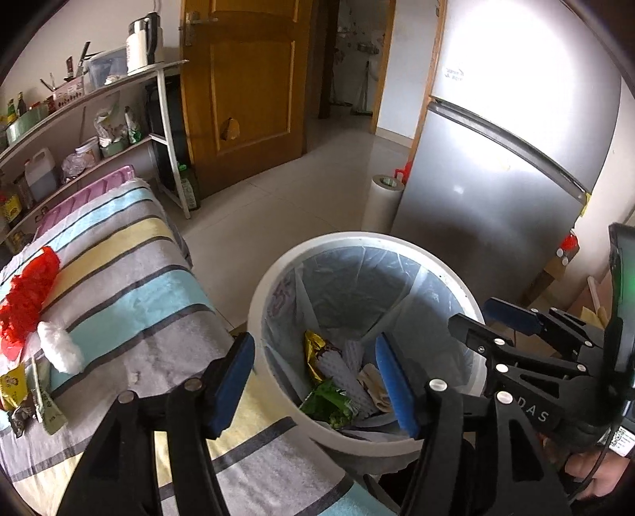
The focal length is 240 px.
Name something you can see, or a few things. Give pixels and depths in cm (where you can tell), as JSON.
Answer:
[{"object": "red wrapper", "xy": [28, 294]}, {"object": "white trash bin", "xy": [278, 286], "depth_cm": 24.6}, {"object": "green snack bag", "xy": [328, 405], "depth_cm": 25.9}, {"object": "striped table", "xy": [131, 286], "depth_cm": 16.7}]

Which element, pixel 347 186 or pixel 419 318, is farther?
pixel 347 186

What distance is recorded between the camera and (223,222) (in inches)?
40.37

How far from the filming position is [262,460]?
10.2 centimetres

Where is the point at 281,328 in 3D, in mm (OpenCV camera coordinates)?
(-37, 62, 266)

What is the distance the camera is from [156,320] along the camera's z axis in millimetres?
151

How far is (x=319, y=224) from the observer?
106.0 centimetres

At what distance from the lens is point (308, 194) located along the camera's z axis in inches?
48.27

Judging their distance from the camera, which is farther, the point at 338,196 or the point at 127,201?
the point at 338,196

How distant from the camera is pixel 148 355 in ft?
0.434

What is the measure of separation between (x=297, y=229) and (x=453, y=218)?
0.637m

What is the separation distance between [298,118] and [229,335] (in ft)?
4.980

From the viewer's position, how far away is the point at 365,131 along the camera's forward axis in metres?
2.232

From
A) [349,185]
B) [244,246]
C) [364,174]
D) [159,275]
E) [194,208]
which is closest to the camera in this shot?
[159,275]

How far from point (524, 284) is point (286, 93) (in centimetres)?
143.5

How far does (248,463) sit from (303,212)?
1.087 m

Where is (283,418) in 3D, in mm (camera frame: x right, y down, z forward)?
(-18, 85, 124)

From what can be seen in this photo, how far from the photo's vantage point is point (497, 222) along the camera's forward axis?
49.1 cm
